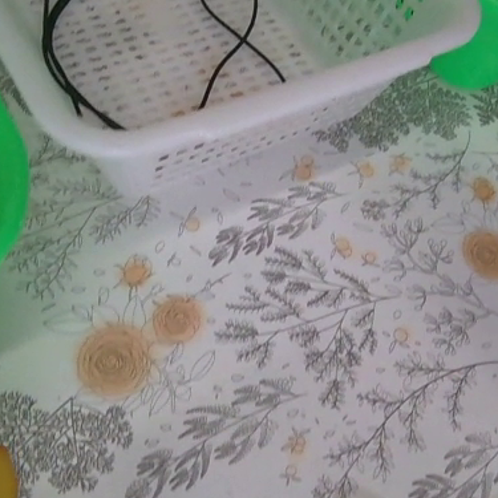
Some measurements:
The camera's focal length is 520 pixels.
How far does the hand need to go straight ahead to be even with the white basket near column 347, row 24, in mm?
About 350 millimeters along the axis.
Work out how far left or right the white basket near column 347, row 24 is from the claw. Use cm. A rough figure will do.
6 centimeters to the right, roughly.
